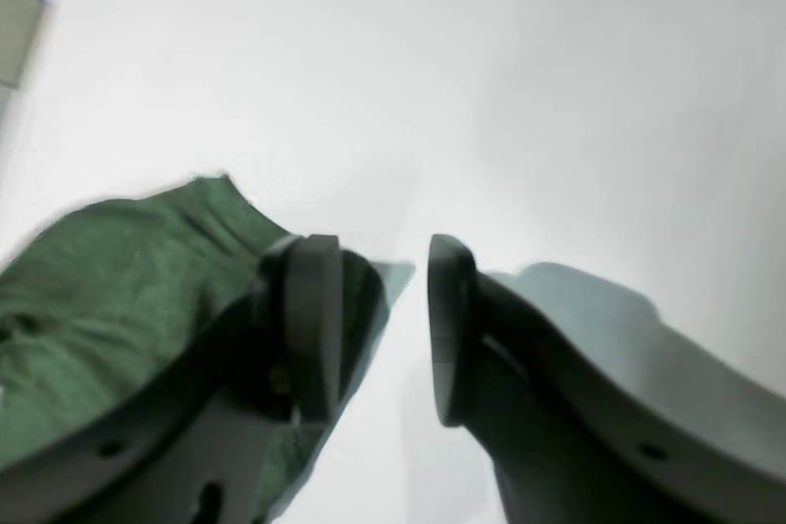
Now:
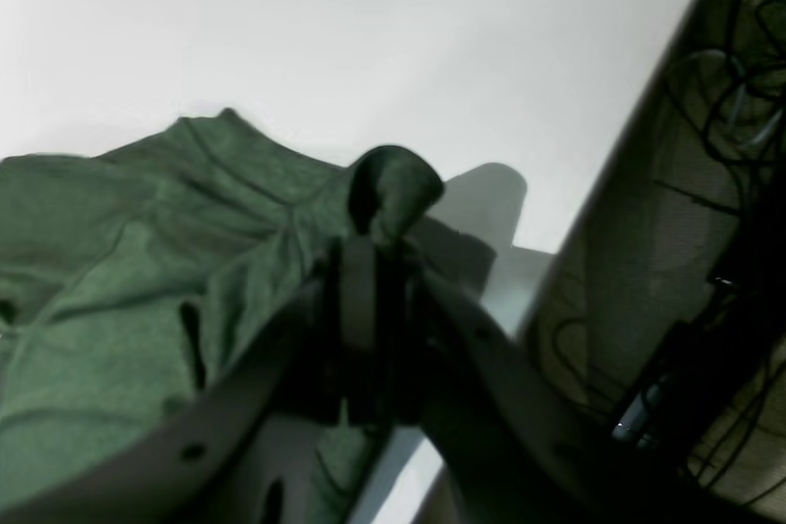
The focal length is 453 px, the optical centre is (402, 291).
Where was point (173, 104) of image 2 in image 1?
[318, 223]
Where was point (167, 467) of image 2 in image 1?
on the gripper
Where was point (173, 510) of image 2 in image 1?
on the gripper
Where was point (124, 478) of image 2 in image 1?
on the gripper
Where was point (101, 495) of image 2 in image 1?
on the gripper
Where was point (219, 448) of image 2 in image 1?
on the gripper
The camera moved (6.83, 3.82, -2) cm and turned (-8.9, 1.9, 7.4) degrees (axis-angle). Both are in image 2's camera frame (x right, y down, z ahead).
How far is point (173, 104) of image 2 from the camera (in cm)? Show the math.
In image 1: (318, 223)
Lens distortion: small
Without the rotation = (318, 223) rotated by (8.9, -1.9, -7.4) degrees = (286, 161)
Parallax in x = 286 - 173 = 113 px
Pixels from centre = 286 - 402 = -116 px
Depth = (focal length · move right - pixels from centre · move ahead) / parallax = (453 · 6.83 - (-116) · (-2)) / 113 = (3093.99 - 232) / 113 = 2861.99 / 113 = 25.3 cm
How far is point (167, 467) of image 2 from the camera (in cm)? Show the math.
In image 1: it moves with the camera, so can't triangulate
Depth by eye ≈ 5.5 cm
